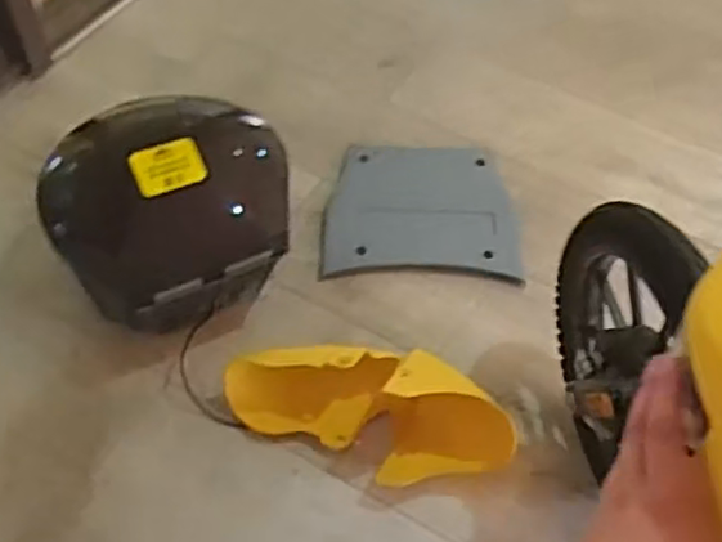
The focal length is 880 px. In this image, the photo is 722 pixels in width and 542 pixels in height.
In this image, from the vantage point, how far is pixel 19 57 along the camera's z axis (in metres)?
1.418

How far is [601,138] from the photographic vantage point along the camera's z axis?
1.480 meters

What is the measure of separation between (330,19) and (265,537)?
1147 millimetres

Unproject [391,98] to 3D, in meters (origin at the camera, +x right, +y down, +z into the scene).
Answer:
(0.052, -0.291, 1.474)

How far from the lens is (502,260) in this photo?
1247 mm

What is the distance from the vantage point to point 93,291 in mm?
1158

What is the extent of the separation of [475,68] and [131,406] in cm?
84.5

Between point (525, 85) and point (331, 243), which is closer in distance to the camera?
point (331, 243)

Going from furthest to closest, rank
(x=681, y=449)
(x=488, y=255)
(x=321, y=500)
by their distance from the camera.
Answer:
(x=488, y=255), (x=321, y=500), (x=681, y=449)

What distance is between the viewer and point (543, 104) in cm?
152.3

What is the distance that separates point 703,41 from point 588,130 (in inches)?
12.33

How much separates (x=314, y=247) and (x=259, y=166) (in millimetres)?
149

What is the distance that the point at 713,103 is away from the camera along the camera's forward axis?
1502 mm

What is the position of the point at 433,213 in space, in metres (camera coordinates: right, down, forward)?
(0.104, -0.083, 1.258)

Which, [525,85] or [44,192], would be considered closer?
[44,192]

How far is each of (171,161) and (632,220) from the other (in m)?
0.557

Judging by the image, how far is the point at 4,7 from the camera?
1.346m

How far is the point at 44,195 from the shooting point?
1.112 metres

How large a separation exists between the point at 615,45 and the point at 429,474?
93.6 cm

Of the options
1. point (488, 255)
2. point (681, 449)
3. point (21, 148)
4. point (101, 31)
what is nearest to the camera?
point (681, 449)

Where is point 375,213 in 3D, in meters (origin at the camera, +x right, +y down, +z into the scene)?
(0.021, -0.083, 1.257)

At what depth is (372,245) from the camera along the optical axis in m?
1.250

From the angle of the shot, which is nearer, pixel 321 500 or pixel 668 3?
pixel 321 500
